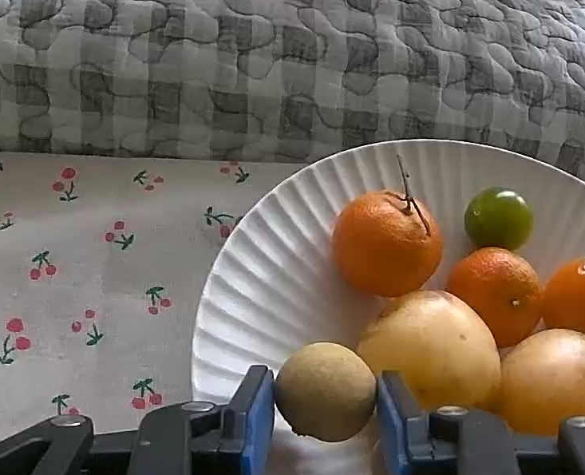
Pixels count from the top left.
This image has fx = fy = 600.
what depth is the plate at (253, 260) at Roughly 199 millimetres from the viewpoint.
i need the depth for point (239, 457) Looks like 99 millimetres.
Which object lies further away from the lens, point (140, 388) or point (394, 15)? point (394, 15)
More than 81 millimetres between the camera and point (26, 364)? Yep.
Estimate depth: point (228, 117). It's 266 millimetres away.
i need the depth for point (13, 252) 225 millimetres, roughly.
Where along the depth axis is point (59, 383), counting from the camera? About 197 millimetres.
